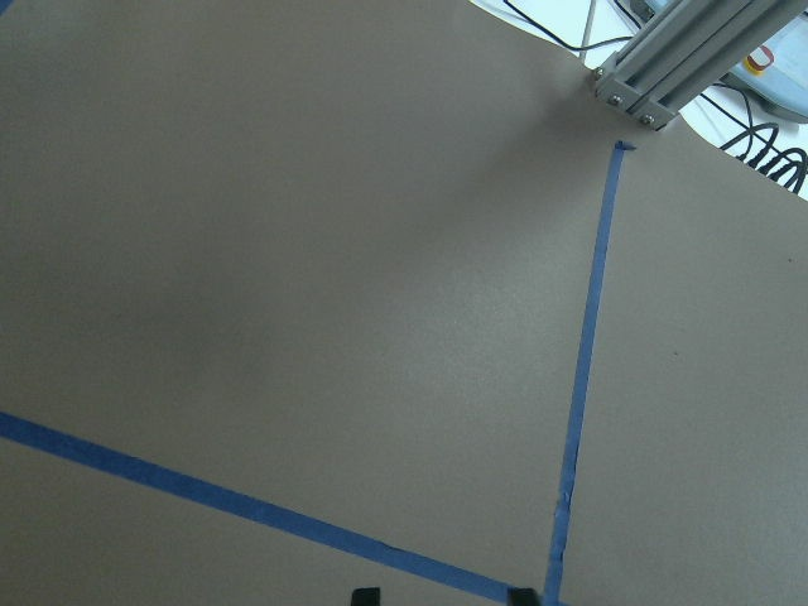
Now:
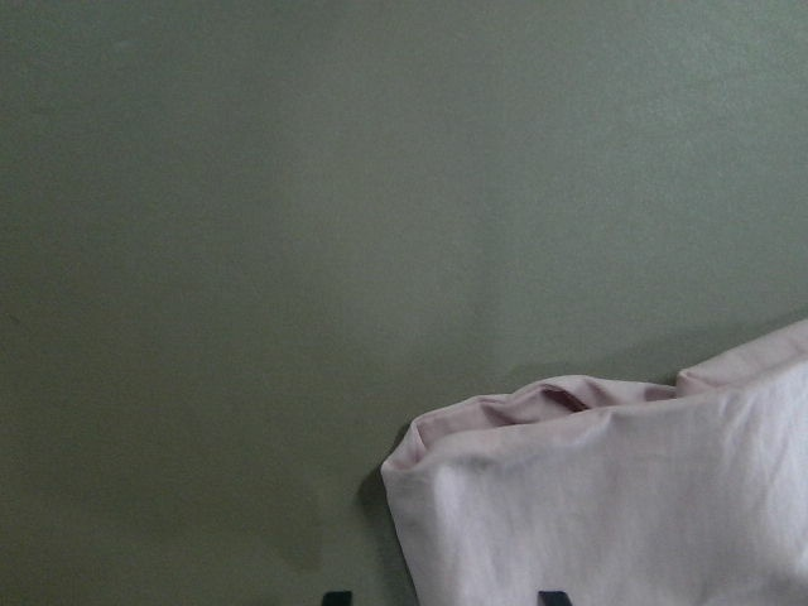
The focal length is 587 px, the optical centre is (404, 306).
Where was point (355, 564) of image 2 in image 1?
out of view
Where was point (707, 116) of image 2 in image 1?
out of view
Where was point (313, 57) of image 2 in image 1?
out of view
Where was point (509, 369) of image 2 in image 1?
out of view
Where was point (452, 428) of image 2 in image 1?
out of view
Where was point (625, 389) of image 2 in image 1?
out of view
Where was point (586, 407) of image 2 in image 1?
out of view
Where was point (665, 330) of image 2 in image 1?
out of view
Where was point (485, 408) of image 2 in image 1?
out of view
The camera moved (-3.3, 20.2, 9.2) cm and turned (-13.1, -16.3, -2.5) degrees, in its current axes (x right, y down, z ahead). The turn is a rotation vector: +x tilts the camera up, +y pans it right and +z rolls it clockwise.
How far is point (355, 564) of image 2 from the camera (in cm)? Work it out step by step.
Same point in image 1: out of view, so can't triangulate
Depth ≈ 18.0 cm
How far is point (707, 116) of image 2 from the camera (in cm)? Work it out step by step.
Same point in image 1: out of view, so can't triangulate
Depth ≈ 20.8 cm
